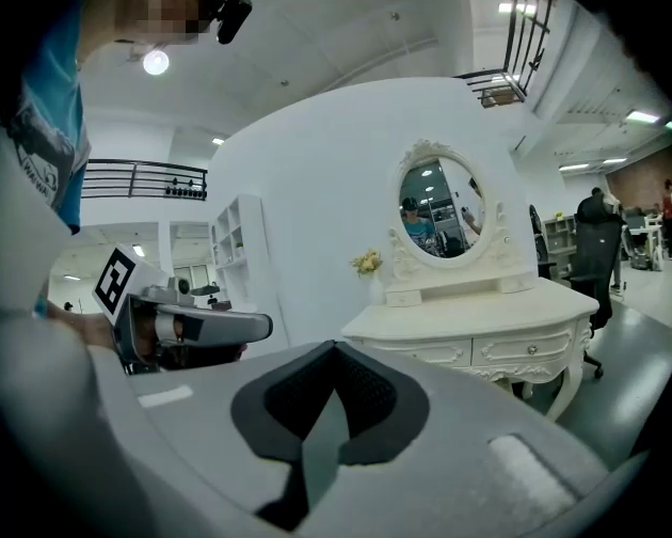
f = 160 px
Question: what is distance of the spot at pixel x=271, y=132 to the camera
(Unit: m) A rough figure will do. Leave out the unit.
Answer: 1.4

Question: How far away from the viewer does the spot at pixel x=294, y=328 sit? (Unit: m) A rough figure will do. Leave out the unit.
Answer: 1.5

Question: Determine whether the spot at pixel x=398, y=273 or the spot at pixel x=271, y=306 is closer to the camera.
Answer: spot at pixel x=398, y=273

